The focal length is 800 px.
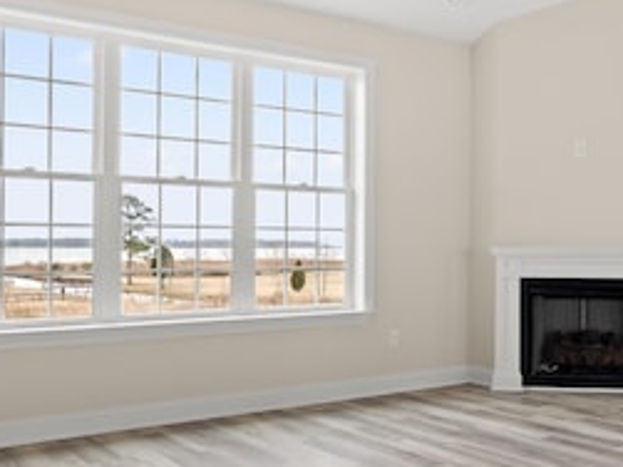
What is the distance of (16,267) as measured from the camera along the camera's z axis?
4.95 m

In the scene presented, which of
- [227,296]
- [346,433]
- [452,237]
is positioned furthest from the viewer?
[452,237]

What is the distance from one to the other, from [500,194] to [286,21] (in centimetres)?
222

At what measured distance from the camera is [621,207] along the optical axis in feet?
19.9

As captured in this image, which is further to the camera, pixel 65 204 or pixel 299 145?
pixel 299 145

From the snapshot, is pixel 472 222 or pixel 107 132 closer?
pixel 107 132

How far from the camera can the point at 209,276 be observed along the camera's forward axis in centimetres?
559

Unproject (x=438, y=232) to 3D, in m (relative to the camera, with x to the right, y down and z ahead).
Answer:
(1.08, 0.00, 6.60)

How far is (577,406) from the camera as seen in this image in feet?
17.7

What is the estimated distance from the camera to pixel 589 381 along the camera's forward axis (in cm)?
594

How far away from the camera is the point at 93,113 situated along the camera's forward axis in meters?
5.22

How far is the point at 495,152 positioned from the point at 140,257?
3.04 meters

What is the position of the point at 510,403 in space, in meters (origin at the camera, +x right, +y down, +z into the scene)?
(1.44, 1.23, 5.58)

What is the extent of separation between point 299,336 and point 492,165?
2218 millimetres

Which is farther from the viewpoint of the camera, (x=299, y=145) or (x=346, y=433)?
(x=299, y=145)

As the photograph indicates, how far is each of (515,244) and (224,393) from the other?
2.64 m

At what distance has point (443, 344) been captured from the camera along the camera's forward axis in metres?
6.59

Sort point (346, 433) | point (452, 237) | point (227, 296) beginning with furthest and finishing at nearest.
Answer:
point (452, 237)
point (227, 296)
point (346, 433)

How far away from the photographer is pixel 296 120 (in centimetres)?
603

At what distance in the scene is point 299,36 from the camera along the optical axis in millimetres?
5933

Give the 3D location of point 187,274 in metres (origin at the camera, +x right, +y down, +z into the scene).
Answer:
(-0.81, 0.28, 5.50)

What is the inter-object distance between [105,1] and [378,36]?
2.13 metres

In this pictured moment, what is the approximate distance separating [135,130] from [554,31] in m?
3.39
